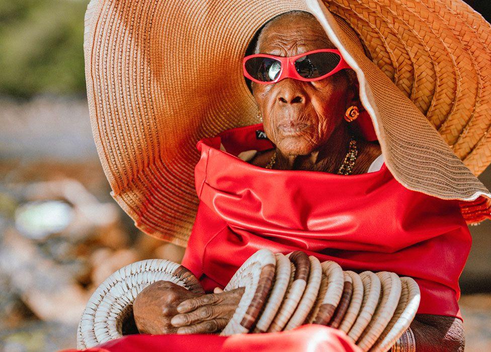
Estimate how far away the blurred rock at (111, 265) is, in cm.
325.4
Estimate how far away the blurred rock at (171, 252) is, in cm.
340.2
